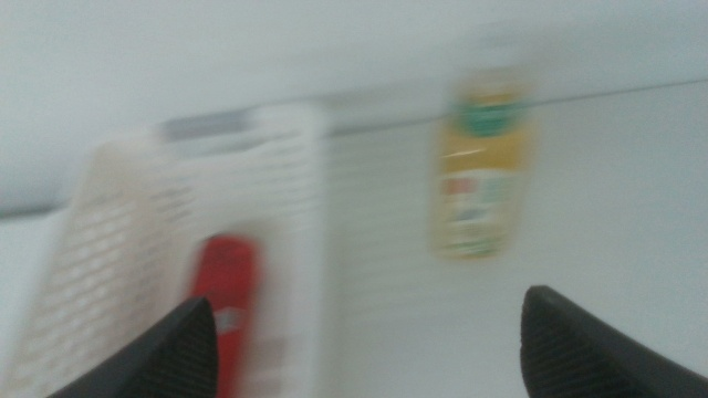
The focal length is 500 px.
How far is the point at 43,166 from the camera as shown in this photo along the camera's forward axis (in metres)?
0.587

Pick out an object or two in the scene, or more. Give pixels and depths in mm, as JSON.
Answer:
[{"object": "yellow tea bottle", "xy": [481, 166], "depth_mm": 324}, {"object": "can", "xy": [226, 300], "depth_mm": 409}, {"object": "basket", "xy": [133, 243], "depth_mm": 397}]

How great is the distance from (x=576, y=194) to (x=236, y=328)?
320mm

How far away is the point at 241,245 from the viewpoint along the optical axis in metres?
0.450

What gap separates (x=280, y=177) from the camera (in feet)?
1.490

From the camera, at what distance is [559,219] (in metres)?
0.446

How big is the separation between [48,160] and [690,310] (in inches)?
25.79

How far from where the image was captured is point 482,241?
16.02 inches

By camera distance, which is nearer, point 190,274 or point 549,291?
point 549,291

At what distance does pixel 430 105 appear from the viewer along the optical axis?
0.533m

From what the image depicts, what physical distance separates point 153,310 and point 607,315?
14.32 inches

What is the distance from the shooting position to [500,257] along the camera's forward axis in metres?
0.436

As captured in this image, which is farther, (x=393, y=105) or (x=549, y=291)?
(x=393, y=105)

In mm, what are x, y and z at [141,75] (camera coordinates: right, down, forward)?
(-209, -121, 481)

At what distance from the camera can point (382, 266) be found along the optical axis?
1.472 ft

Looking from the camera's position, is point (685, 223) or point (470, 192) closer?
point (470, 192)

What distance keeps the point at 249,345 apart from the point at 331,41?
10.84 inches

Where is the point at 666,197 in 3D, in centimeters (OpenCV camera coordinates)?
(26.8, -0.4, 43.9)
